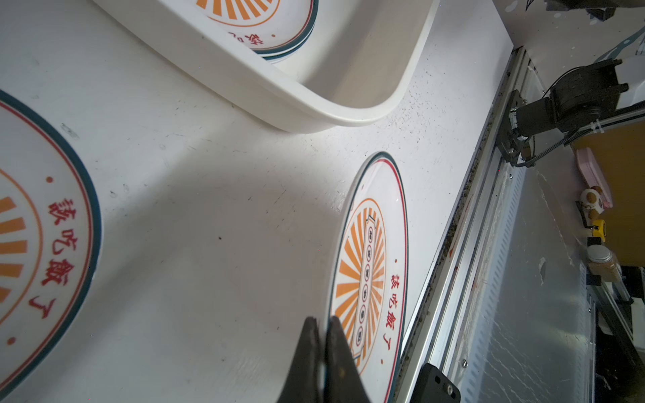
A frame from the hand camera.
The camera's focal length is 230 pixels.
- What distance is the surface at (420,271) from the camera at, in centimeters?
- 30.0 cm
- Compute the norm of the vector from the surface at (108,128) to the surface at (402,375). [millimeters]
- 361 mm
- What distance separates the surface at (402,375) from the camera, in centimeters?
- 26.9 cm
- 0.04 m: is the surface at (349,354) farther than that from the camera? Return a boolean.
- True
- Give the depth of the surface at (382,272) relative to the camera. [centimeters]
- 20.3 cm
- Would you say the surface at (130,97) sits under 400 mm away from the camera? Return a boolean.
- True
